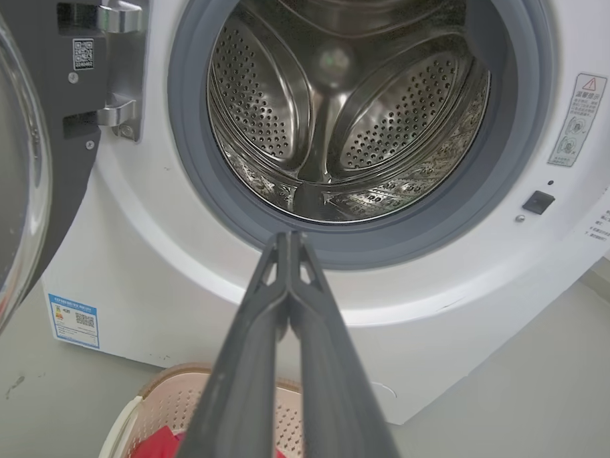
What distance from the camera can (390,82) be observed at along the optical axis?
645 millimetres

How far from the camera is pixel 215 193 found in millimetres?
357

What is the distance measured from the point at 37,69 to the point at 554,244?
47.3 cm

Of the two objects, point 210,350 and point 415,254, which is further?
point 210,350

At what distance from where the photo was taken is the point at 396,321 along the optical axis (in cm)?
43.0

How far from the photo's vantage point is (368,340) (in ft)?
1.493

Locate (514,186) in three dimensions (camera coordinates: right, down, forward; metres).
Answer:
(0.211, -0.043, 0.337)

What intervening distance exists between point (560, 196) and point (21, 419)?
727mm

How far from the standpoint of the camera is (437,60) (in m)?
0.626

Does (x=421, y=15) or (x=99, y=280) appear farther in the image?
(x=421, y=15)

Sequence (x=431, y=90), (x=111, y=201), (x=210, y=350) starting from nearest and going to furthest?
(x=111, y=201)
(x=210, y=350)
(x=431, y=90)

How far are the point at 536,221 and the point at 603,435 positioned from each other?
77.3 cm

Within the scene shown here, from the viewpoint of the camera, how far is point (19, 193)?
155mm

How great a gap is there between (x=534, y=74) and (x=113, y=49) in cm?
35.3

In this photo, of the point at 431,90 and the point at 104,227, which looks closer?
the point at 104,227

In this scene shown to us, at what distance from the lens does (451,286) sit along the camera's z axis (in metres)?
0.413

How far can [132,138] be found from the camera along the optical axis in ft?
1.064

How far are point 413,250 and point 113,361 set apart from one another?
0.505 meters

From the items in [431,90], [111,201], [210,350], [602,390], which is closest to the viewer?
[111,201]

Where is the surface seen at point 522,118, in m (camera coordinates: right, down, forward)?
(0.192, -0.098, 0.293)

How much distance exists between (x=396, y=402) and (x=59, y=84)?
23.72 inches

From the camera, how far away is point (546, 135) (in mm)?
304

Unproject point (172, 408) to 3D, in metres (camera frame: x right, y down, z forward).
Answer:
(-0.182, 0.248, 0.451)
